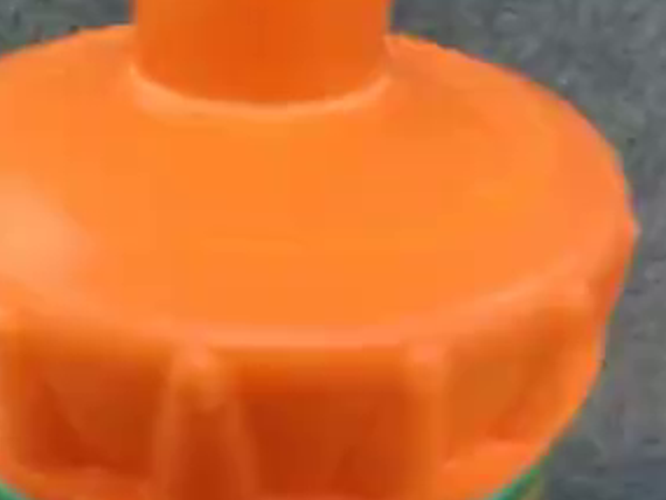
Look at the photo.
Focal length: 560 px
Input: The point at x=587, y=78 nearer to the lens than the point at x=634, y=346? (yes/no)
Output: Yes
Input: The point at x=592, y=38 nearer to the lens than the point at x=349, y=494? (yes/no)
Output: No
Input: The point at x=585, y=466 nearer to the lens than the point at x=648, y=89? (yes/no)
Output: No
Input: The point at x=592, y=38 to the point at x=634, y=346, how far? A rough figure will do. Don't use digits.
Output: One hundred forty-one millimetres
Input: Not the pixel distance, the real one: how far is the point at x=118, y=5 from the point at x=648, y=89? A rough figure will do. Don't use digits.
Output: One hundred seventy-nine millimetres
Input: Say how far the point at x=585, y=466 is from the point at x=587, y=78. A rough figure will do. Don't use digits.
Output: Two hundred fifteen millimetres
